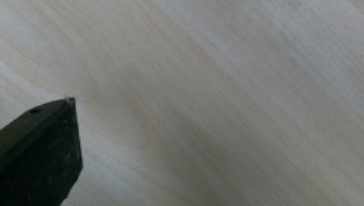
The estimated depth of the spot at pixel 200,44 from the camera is 13.7 cm.
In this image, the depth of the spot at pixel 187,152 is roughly 14.3 cm.
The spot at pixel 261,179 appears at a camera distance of 14.5 cm.
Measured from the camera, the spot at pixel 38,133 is 7.4 cm away.
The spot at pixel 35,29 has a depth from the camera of 13.5 cm.
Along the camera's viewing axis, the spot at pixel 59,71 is 13.8 cm out.
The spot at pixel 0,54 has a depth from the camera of 13.6 cm.
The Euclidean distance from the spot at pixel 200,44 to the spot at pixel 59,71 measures 6.1 cm.
